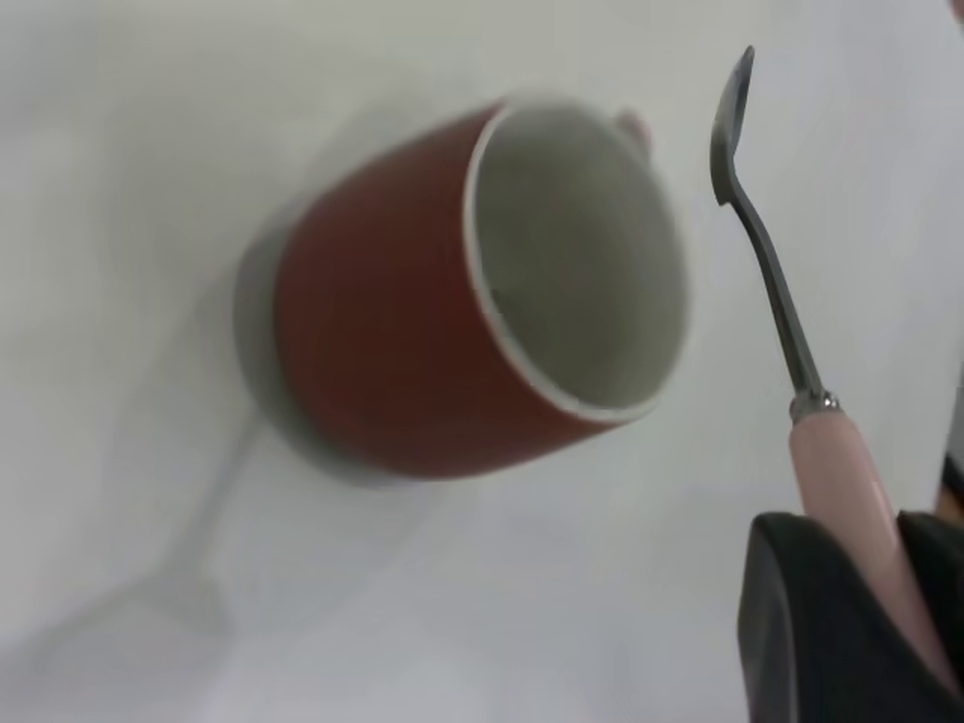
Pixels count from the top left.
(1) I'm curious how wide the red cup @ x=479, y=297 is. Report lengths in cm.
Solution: 11.2 cm
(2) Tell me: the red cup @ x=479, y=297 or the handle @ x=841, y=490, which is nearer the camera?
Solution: the handle
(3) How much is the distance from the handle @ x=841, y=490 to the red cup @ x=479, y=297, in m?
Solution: 0.096 m
